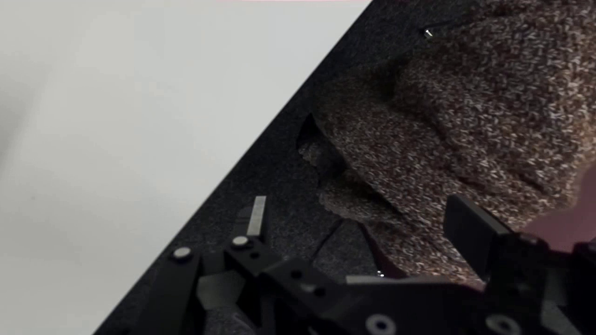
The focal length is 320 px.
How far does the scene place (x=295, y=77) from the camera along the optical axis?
10.96 inches

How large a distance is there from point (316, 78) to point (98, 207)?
2.747 ft

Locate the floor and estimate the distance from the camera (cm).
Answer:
[288, 210], 110.3 cm

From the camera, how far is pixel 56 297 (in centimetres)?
33.3

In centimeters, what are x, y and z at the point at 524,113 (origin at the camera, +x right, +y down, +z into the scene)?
(16.5, -3.8, 22.8)

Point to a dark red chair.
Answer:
(561, 228)

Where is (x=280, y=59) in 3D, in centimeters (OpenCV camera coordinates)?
(-1.1, -9.3, 27.3)

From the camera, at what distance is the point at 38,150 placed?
29.0 cm

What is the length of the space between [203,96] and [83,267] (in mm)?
217

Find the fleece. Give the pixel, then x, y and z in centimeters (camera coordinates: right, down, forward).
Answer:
(465,121), at (13.4, -3.5, 24.7)

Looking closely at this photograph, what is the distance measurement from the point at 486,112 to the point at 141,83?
0.28 m

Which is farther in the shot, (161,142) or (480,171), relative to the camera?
(161,142)

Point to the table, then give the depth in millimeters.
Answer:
[140,117], 284 millimeters

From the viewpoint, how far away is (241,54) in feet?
0.89

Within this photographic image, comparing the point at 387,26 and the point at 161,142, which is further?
the point at 387,26

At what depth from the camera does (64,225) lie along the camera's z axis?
0.31m

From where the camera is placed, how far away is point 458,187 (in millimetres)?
254

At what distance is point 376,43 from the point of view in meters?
1.01

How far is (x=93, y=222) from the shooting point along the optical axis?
0.31 m

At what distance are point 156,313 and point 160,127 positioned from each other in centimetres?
23.5

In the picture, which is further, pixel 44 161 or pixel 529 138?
pixel 44 161
